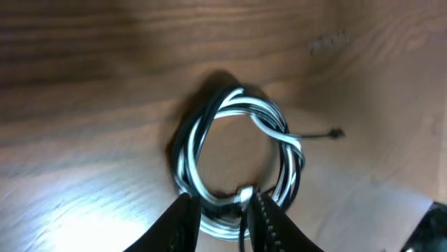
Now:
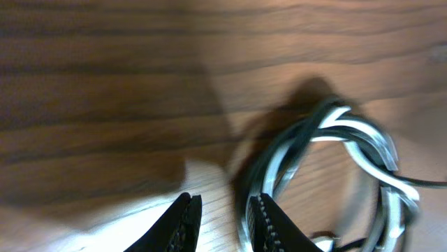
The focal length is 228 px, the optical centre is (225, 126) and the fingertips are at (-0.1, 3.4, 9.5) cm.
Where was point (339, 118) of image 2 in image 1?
[235, 97]
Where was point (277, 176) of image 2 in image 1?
[197, 142]
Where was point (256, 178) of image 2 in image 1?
[182, 146]
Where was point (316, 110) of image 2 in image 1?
[216, 94]
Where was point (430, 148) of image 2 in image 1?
[322, 115]
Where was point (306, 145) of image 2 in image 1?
[214, 119]
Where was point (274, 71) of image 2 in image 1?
[187, 69]
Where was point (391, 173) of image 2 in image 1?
[285, 134]
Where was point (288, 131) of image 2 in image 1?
[200, 111]
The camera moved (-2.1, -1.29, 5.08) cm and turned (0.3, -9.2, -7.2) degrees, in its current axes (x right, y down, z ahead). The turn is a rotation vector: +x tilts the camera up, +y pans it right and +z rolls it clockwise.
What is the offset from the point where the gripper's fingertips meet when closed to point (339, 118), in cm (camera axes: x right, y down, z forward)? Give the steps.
In image 1: (235, 97)
Lens distortion: small
With the camera's turn undone = (235, 97) rotated by (-0.3, 9.2, 7.2) degrees = (276, 101)
Disparity in x = 276 - 339 = -63 px
Pixels from centre = 276 - 225 = 51 px
Depth = (focal length * move right - pixels from centre * move ahead) / disparity = (228 * (-2.1) - 51 * 5.08) / (-63) = (-478.8 - 259.08) / (-63) = -737.88 / (-63) = 11.7 cm
Right of the camera = (x - centre x) * depth / focal length = (339 - 225) * 11.7 / 228 = 5.8 cm
Down from the camera = (y - centre y) * depth / focal length = (118 - 126) * 11.7 / 228 = -0.4 cm
From the fingertips = (right, down, depth) - fingertips = (5.8, -0.4, 11.7) - (-0.1, 3.4, 9.5) = (5.9, -3.8, 2.2) cm
Would the fingertips close on that exact spot? no
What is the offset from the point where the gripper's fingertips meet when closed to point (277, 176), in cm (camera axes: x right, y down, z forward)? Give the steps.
In image 1: (197, 142)
Lens distortion: small
With the camera's turn undone = (197, 142) rotated by (-0.3, 9.2, 7.2) degrees = (232, 142)
Disparity in x = 232 - 277 = -45 px
Pixels from centre = 232 - 225 = 7 px
Depth = (focal length * move right - pixels from centre * move ahead) / disparity = (228 * (-2.1) - 7 * 5.08) / (-45) = (-478.8 - 35.56) / (-45) = -514.36 / (-45) = 11.4 cm
Right of the camera = (x - centre x) * depth / focal length = (277 - 225) * 11.4 / 228 = 2.6 cm
Down from the camera = (y - centre y) * depth / focal length = (176 - 126) * 11.4 / 228 = 2.5 cm
From the fingertips = (right, down, depth) - fingertips = (2.6, 2.5, 11.4) - (-0.1, 3.4, 9.5) = (2.7, -0.9, 1.9) cm
Would the fingertips close on that exact spot? no
